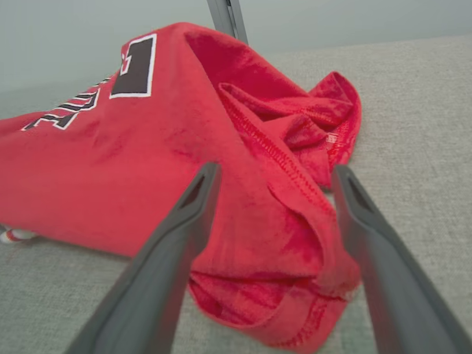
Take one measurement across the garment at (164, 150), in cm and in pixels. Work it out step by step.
Actual size ≈ 13.5 cm
Endpoints: (124, 254), (212, 30)
Apparent size = √((212 - 124)² + (254 - 30)²) = 241 px
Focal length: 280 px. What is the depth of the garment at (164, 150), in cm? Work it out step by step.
Depth = focal length · actual size / apparent size = 280 · 13.5 / 241 = 15.7 cm
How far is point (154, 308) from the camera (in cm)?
6.0
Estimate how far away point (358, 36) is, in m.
0.58
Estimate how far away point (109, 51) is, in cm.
66.0
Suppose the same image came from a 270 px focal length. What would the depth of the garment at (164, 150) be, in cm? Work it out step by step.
Depth = focal length · actual size / apparent size = 270 · 13.5 / 241 = 15.1 cm
